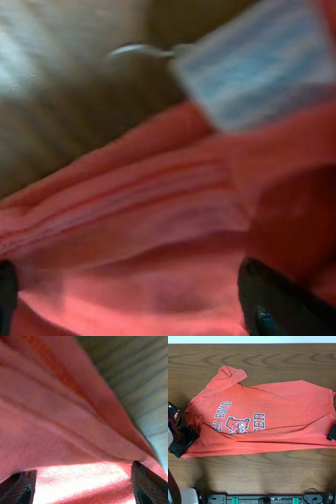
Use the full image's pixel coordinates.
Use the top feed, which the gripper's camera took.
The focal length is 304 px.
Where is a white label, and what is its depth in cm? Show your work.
Pixel: (257, 61)
Edges: (194, 99), (328, 33)
Size in the image = √((328 − 194)² + (99 − 33)²) = 149 px
Real size ≈ 3.8 cm
Distance = focal length × real size / size in the image = 304 × 3.8 / 149 = 7.8 cm
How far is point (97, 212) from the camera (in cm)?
9.1
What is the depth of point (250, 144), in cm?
8.8
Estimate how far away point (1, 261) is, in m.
0.095
